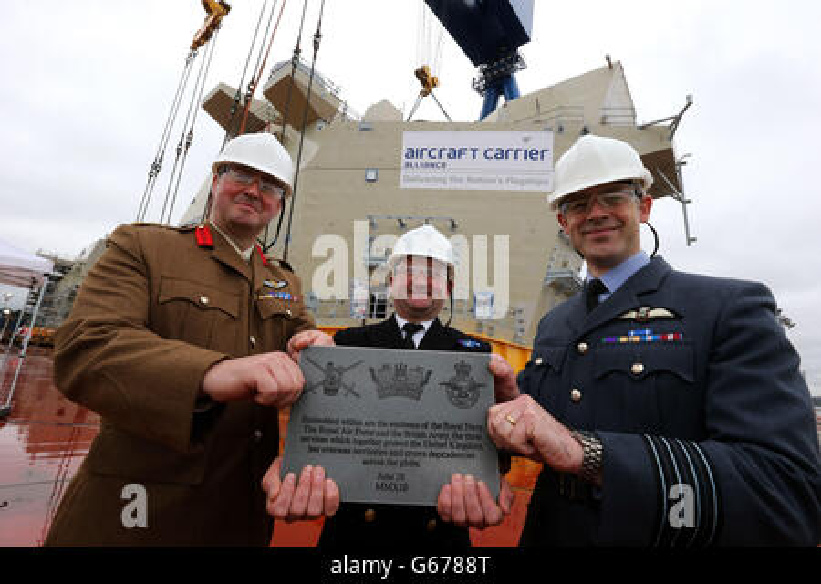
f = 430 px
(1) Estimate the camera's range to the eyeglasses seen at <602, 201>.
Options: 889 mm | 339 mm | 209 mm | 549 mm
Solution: 889 mm
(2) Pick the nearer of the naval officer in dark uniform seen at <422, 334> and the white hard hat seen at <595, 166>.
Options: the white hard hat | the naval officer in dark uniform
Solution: the white hard hat
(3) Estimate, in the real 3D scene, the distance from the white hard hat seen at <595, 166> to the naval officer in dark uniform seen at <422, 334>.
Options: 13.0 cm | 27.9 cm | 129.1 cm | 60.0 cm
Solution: 60.0 cm
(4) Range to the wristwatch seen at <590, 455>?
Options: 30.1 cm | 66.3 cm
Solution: 66.3 cm
